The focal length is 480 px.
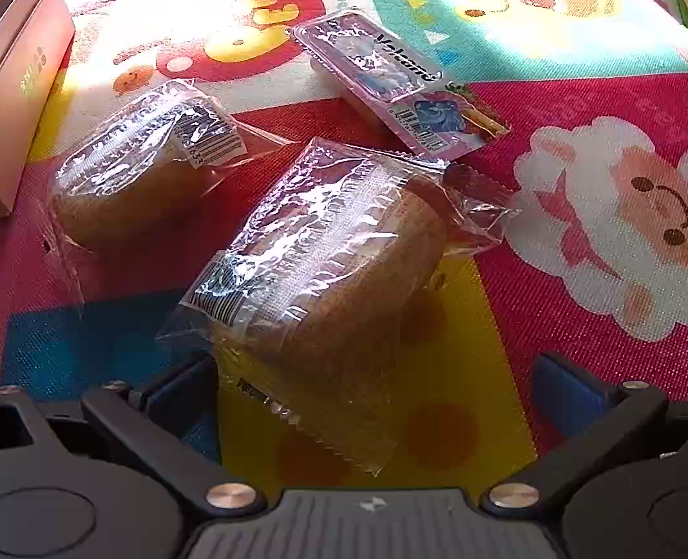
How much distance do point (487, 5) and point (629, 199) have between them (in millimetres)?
173

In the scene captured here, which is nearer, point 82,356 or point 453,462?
point 453,462

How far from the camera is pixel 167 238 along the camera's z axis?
7.36 inches

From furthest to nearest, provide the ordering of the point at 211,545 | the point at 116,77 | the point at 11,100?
the point at 116,77, the point at 11,100, the point at 211,545

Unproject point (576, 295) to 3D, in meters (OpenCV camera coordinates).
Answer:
(0.085, 0.007, 0.163)

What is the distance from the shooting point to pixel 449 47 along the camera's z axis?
0.246 metres

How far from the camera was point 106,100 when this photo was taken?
0.246 metres

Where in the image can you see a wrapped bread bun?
(328, 257)

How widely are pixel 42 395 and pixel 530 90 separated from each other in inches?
10.46

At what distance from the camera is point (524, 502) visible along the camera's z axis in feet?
0.184

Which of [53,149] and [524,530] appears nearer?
[524,530]

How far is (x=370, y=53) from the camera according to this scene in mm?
209

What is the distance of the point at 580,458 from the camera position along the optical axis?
64mm

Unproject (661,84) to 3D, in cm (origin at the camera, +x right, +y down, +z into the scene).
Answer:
(19.0, -11.5, 22.5)

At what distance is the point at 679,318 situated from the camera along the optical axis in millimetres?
153

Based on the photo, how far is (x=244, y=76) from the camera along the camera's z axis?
0.241 metres

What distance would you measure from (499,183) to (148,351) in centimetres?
15.3

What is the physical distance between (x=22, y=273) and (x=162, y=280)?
7.6 cm

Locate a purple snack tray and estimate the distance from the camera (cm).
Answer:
[399, 84], 19.4 cm
